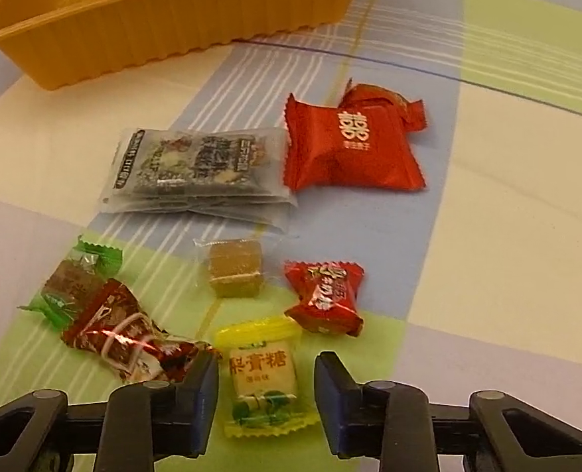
For this photo, is the yellow candy at (261, 375) or the spot at pixel (129, 150) closer to the camera? Use a full sentence. Answer: The yellow candy at (261, 375) and the spot at pixel (129, 150) differ in depth, and the closer of them is the yellow candy at (261, 375).
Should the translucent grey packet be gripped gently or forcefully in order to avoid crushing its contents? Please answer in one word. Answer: Gently
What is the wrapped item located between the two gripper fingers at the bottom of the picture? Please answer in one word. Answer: Candy
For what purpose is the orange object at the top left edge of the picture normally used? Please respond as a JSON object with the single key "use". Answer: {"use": "holding items"}
